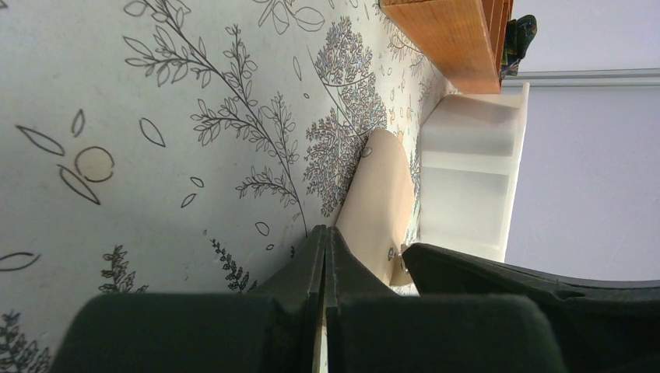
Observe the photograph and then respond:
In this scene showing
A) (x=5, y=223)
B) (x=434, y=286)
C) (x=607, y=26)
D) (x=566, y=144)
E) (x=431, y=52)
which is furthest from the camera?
(x=566, y=144)

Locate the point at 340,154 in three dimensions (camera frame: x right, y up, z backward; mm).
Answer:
(4, 17, -162)

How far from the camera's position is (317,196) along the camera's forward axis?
14.9cm

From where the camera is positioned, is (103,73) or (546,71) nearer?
(103,73)

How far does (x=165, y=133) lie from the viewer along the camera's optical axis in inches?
3.14

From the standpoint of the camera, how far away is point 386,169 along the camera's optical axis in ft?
0.584

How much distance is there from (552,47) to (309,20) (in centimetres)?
75.4

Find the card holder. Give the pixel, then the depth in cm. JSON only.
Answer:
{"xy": [381, 202], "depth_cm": 17.5}

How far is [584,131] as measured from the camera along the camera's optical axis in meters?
0.719

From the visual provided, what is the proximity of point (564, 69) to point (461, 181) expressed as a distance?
2.171 ft

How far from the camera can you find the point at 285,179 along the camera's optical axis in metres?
0.125

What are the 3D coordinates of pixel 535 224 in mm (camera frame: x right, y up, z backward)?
(439, -73, -713)

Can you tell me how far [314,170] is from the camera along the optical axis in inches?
5.62

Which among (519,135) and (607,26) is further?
(607,26)

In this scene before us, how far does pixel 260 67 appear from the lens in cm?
10.5

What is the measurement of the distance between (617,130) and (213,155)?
0.877 metres

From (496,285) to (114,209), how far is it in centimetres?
13.3

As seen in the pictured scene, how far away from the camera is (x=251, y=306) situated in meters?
0.033
